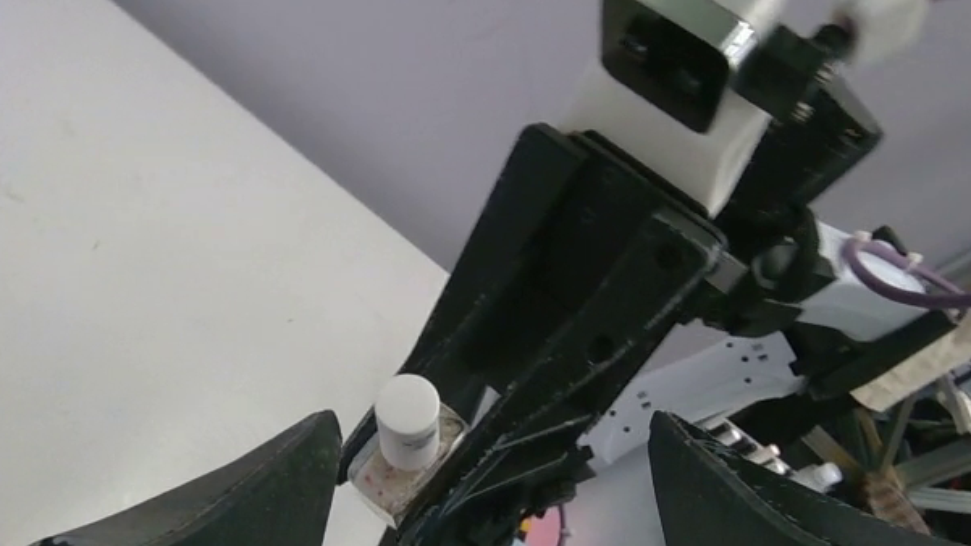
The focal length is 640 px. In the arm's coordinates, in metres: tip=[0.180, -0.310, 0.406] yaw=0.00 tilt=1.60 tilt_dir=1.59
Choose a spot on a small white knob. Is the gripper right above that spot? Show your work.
Small white knob: at (407, 403)
Where the gripper would land: (400, 496)
Gap right in the picture ≈ -0.016 m
Gap up in the picture ≈ 0.006 m
Picture right, in the arm's axes = (cos(yaw), sin(yaw)) = (cos(0.00), sin(0.00)) = (1.000, 0.000)
Picture up, in the arm's axes = (-sin(yaw), cos(yaw)) = (0.000, 1.000)
Move = gap right × picture right + gap up × picture up = -0.016 × (1.000, 0.000) + 0.006 × (0.000, 1.000) = (-0.016, 0.006) m
Goal = tip + move = (0.180, -0.310) + (-0.016, 0.006) = (0.164, -0.304) m
Distance to move = √((-0.016)² + 0.006²) = 0.017 m
Lined up (within 0.02 m)? 0.017 < 0.02, so yes
